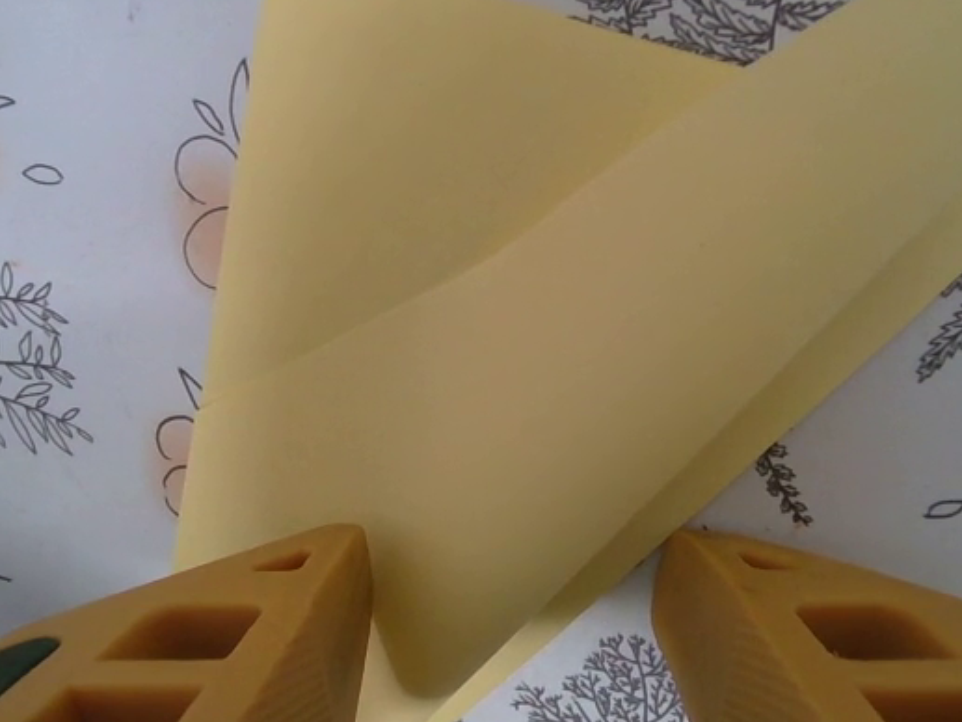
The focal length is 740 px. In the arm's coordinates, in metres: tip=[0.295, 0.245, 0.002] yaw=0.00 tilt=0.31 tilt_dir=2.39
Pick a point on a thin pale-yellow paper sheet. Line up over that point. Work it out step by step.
Thin pale-yellow paper sheet: at (551, 263)
Spot straight below the gripper: (527, 561)
Gap right in the image ≈ 0.004 m
Gap up in the image ≈ 0.039 m
Image right, in the arm's axes = (cos(yaw), sin(yaw)) = (cos(0.00), sin(0.00)) = (1.000, 0.000)
Image up, in the arm's axes = (-sin(yaw), cos(yaw)) = (0.000, 1.000)
Move = gap right · image right + gap up · image up = 0.004 · (1.000, 0.000) + 0.039 · (0.000, 1.000) = (0.004, 0.039) m
Target = tip + move = (0.295, 0.245) + (0.004, 0.039) = (0.299, 0.284) m
Length of the move = √(0.004² + 0.039²) = 0.039 m
Lined up before moving (within 0.02 m)? 0.039 ≥ 0.02, so no
